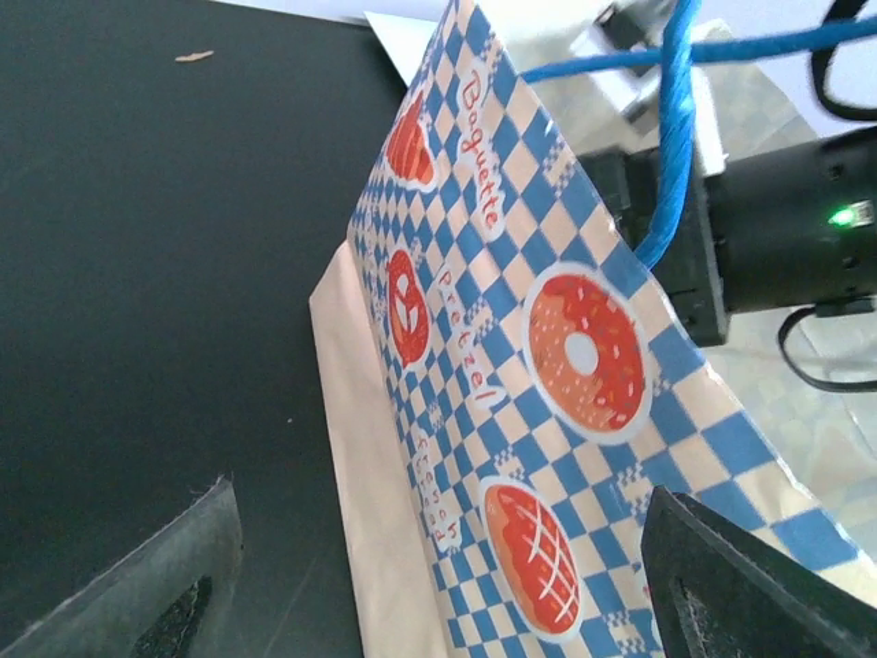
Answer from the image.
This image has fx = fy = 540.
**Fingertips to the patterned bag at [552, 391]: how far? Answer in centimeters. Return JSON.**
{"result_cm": 7.4}

